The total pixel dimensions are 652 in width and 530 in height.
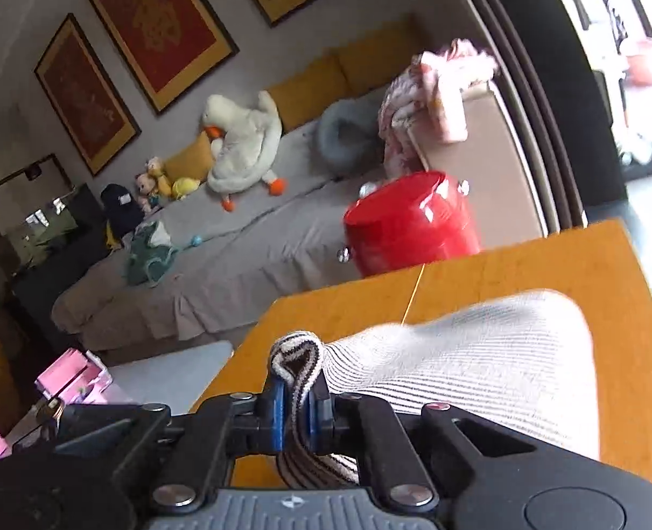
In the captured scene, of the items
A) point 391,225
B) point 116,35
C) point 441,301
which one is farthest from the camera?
point 116,35

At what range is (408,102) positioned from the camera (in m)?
0.926

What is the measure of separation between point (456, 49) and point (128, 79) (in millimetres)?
2062

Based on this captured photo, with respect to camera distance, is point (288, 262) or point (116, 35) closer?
point (288, 262)

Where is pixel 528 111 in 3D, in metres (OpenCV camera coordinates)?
(0.566, -0.424, 0.953)

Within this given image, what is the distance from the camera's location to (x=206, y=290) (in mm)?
1484

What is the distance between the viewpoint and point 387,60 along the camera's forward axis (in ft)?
5.071

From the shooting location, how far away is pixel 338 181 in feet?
5.365

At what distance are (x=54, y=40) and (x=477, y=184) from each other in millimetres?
2945

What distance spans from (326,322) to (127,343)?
1788mm

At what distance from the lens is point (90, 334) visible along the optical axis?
2.116 m

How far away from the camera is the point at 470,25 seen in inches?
36.22

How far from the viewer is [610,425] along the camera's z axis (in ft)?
0.667

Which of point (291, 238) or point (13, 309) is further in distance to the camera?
point (13, 309)

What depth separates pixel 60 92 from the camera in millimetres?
2313

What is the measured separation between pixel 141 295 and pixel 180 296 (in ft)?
1.245

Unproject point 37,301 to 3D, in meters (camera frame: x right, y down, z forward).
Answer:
(-1.927, 0.225, 2.185)

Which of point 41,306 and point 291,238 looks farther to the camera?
point 41,306

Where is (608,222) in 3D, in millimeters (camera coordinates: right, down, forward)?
(335, -54, 387)

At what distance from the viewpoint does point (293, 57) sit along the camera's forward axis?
1733 mm

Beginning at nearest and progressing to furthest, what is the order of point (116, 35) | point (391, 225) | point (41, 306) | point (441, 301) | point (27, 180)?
point (441, 301) → point (391, 225) → point (116, 35) → point (41, 306) → point (27, 180)

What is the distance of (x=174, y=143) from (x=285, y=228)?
1267 mm

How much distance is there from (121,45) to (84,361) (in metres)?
1.946
